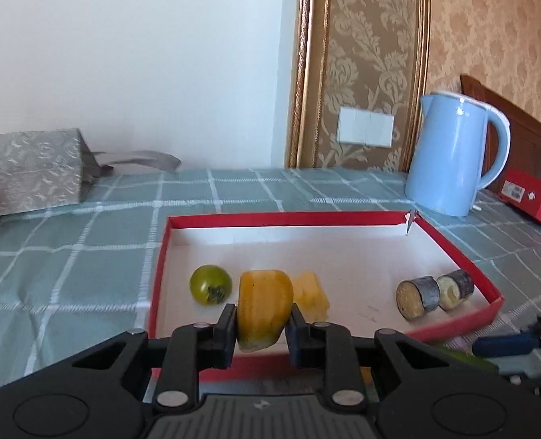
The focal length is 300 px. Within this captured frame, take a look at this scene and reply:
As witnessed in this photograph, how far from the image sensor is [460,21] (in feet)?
2.337

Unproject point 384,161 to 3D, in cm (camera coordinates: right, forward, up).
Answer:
(32.1, 78.7, 16.5)

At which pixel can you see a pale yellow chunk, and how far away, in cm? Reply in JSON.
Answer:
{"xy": [312, 301], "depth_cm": 21.6}

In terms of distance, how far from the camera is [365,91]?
68.7 centimetres

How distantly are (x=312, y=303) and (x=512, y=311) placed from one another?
0.852 ft

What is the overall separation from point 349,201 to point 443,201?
19.5 centimetres

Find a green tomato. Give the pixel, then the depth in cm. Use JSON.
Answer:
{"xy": [210, 290], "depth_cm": 22.2}

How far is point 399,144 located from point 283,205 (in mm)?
517

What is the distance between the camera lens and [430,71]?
0.766 meters

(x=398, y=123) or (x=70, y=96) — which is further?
(x=398, y=123)

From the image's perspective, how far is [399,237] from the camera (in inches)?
14.75

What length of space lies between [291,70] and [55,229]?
562 millimetres

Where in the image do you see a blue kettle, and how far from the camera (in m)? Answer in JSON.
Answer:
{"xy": [456, 157], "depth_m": 0.474}

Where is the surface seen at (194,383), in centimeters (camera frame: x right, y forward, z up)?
(-1.9, 6.4, -4.0)

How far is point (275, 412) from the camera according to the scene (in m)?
0.054

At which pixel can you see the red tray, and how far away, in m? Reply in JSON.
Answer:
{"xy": [460, 261], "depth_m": 0.288}

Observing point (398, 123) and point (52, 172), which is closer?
point (52, 172)

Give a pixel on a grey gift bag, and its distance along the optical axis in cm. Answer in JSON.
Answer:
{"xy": [16, 169], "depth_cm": 32.9}

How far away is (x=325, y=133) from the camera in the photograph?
70.3 centimetres

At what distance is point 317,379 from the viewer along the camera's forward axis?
18.3 cm

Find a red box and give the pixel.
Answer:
(536,209)

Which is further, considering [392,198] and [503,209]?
[503,209]

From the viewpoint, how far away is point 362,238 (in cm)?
36.3
